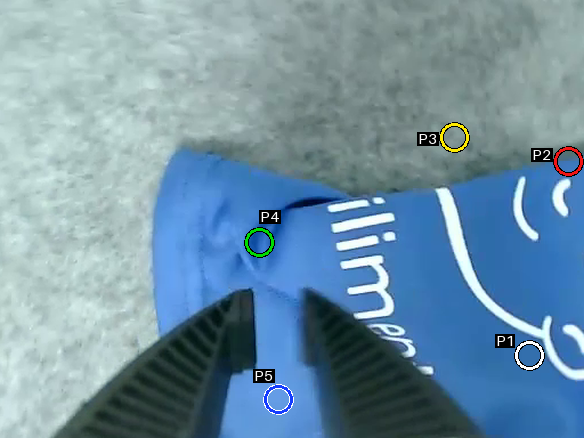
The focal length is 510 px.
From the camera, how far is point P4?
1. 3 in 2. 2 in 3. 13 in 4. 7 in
4. 7 in

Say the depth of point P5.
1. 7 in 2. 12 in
1. 7 in

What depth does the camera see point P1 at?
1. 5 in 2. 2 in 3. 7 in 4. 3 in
3. 7 in

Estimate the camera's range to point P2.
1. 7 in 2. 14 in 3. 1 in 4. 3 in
1. 7 in

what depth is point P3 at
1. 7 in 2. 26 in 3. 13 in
1. 7 in

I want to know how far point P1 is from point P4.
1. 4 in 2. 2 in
1. 4 in

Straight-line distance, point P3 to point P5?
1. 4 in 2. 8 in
1. 4 in

